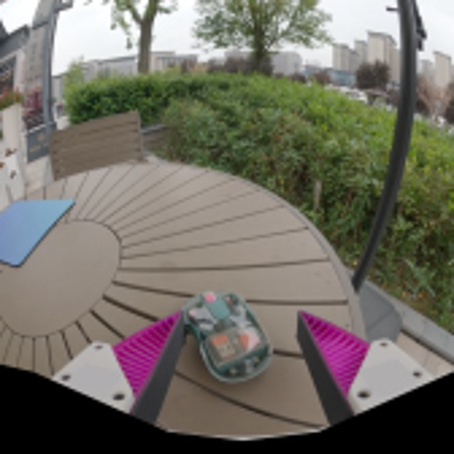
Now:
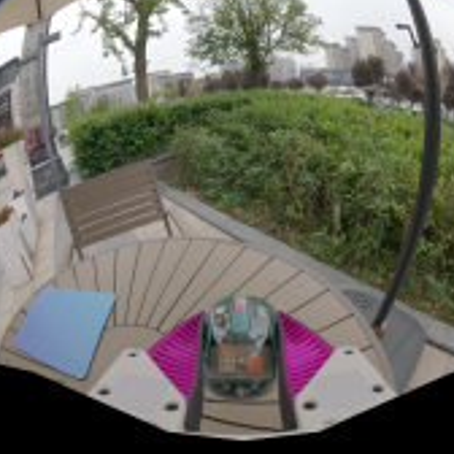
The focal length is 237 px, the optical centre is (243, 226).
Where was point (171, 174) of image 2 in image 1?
[161, 144]
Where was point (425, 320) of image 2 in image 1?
[401, 307]
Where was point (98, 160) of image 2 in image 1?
hidden
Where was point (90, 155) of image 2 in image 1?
[84, 119]
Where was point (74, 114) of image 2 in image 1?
[74, 84]
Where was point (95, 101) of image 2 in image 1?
[97, 74]
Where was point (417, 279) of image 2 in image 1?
[395, 264]
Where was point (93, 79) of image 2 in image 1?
[97, 52]
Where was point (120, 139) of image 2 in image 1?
[115, 106]
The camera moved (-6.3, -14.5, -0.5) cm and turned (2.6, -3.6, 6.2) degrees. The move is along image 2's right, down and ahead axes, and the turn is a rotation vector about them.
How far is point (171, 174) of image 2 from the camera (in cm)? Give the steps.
Match in image 1: (161, 144)
Lens distortion: too large to triangulate
Estimated depth ≈ 316.3 cm
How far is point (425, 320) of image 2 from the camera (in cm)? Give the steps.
Match in image 1: (401, 307)
Lens distortion: too large to triangulate
Estimated depth ≈ 98.8 cm
